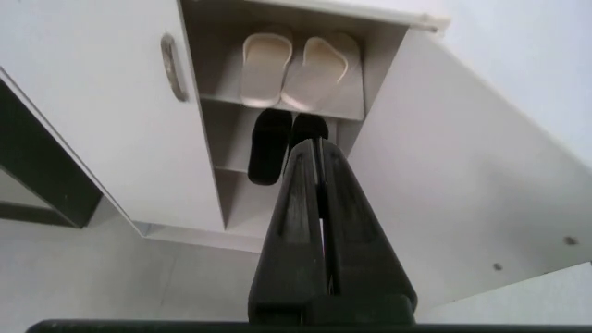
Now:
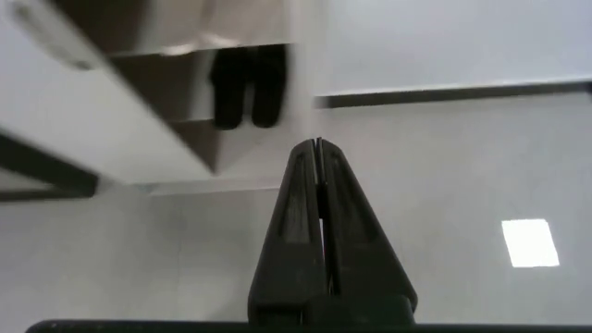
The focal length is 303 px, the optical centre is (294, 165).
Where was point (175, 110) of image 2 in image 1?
[211, 156]
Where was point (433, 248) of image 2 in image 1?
out of view
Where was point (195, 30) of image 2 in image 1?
[267, 90]
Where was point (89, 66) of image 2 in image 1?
[187, 99]
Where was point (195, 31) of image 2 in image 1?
[267, 91]
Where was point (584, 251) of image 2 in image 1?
out of view
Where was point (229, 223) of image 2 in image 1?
[223, 284]
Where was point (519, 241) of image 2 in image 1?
out of view
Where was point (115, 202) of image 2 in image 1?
[106, 237]
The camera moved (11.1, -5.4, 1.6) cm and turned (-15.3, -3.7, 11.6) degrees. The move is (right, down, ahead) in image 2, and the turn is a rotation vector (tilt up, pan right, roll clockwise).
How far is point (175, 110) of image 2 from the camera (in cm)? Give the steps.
Same point in image 1: (211, 156)
Lens distortion: small
Without the rotation = (211, 156) rotated by (15.3, 3.7, -11.6) degrees = (221, 89)
Shift in x = 221 - 175 = 46 px
Pixels from centre = 221 - 294 = -73 px
Depth = (focal length × move right - pixels from centre × move ahead) / shift = (303 × 11.1 - (-73) × 1.6) / 46 = (3363.3 - (-116.8)) / 46 = 3480.1 / 46 = 75.7 cm
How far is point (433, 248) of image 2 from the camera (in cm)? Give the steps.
Same point in image 1: out of view, so can't triangulate
Estimated depth ≈ 98.0 cm
